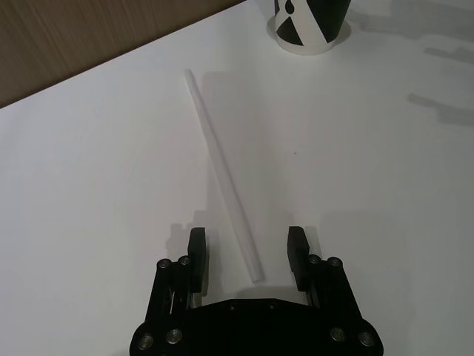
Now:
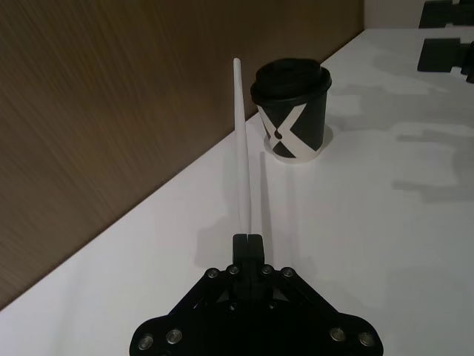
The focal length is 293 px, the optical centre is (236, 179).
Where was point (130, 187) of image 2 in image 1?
[93, 39]
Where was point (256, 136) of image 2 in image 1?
[259, 17]
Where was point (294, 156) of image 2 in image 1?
[301, 44]
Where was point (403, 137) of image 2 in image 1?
[431, 50]
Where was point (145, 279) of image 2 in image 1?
[97, 146]
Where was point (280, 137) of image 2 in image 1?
[291, 11]
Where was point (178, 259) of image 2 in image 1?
[140, 131]
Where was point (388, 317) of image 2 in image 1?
[371, 228]
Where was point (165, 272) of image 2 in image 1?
[122, 143]
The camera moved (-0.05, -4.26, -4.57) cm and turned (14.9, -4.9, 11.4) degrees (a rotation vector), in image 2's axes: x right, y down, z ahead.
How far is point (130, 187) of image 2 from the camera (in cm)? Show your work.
In image 1: (93, 39)
Lens distortion: small
Corrected for the turn = (93, 39) rotated by (-14.9, 4.9, -11.4) degrees = (117, 151)
Parallax in y = 151 - 187 = -36 px
Pixels from centre = 151 - 179 = -28 px
Depth = (focal length * move down - pixels from centre * move ahead) / parallax = (293 * (-4.26) - (-28) * (-4.57)) / (-36) = (-1248.18 - 127.96) / (-36) = -1376.14 / (-36) = 38.2 cm
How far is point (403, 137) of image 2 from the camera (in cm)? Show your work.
In image 1: (431, 50)
Lens distortion: small
Corrected for the turn = (431, 50) rotated by (-14.9, 4.9, -11.4) degrees = (427, 92)
Parallax in y = 92 - 137 = -45 px
Pixels from centre = 92 - 179 = -87 px
Depth = (focal length * move down - pixels from centre * move ahead) / parallax = (293 * (-4.26) - (-87) * (-4.57)) / (-45) = (-1248.18 - 397.59) / (-45) = -1645.77 / (-45) = 36.6 cm
